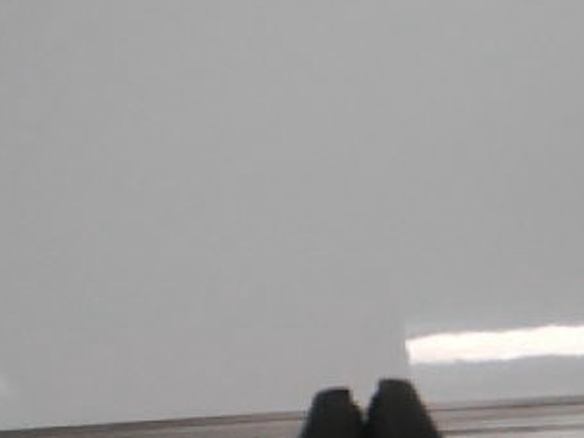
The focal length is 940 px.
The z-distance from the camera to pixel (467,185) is 12.8 inches.
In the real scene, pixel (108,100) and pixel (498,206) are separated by 6.0 inches, point to point.
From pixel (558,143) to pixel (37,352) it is 8.1 inches.
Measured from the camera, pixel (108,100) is 14.3 inches away.
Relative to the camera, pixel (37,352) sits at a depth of 14.2 inches.
